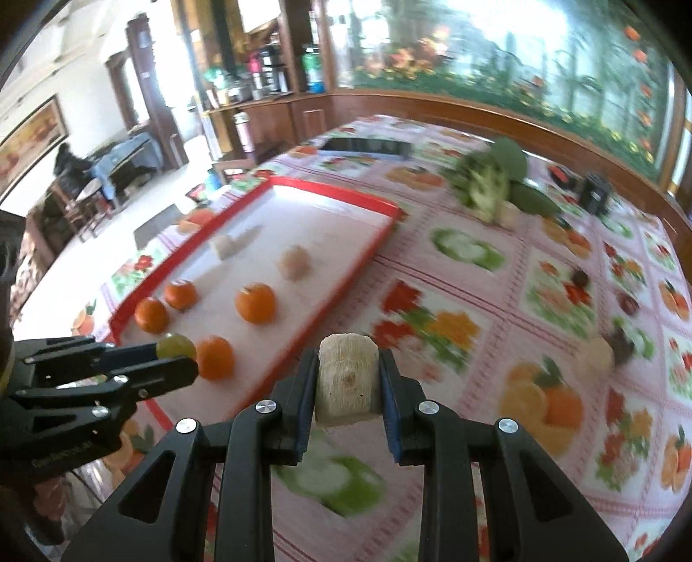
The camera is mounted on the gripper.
Of the pair the surface at [439, 415] and the surface at [374, 138], the one farther out is the surface at [374, 138].
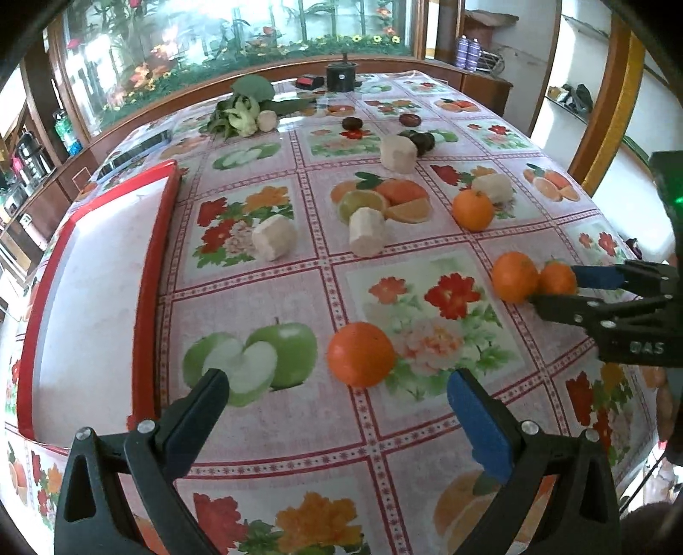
Of the pair the surface at [285, 79] and the surface at [234, 313], the one farther out is the surface at [285, 79].
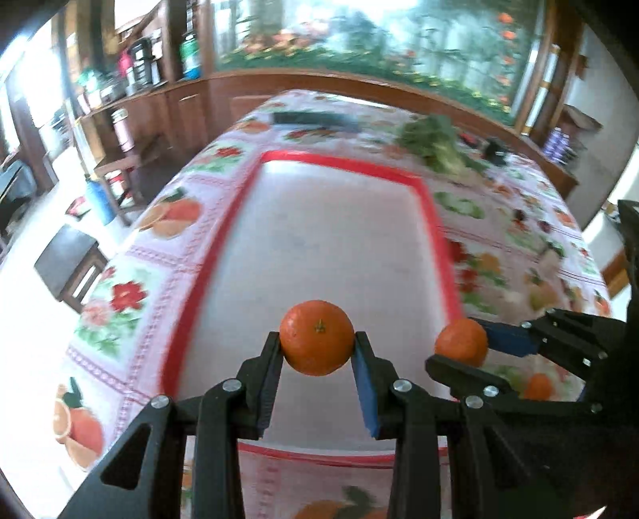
Of the pair the surface at [390, 219] and the surface at [367, 129], the one farther out is the surface at [367, 129].
